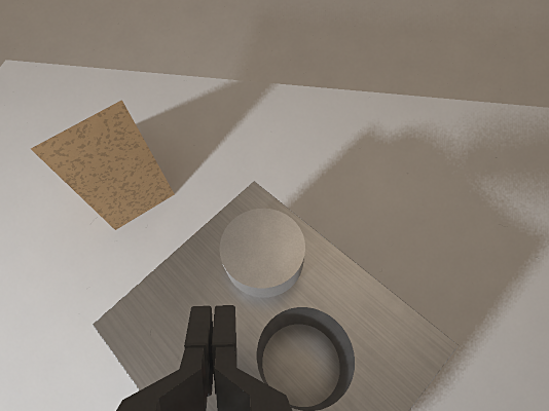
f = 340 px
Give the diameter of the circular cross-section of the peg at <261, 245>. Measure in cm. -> 4
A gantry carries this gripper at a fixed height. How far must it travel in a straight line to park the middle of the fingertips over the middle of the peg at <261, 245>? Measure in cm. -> 5
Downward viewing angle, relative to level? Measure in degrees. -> 61
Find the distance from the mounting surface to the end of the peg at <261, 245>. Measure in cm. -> 2
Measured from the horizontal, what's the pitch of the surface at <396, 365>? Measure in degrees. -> 0
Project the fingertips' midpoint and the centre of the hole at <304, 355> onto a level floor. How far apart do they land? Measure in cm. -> 3
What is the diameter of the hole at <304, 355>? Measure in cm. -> 5
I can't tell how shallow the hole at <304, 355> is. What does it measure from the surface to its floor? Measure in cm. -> 5
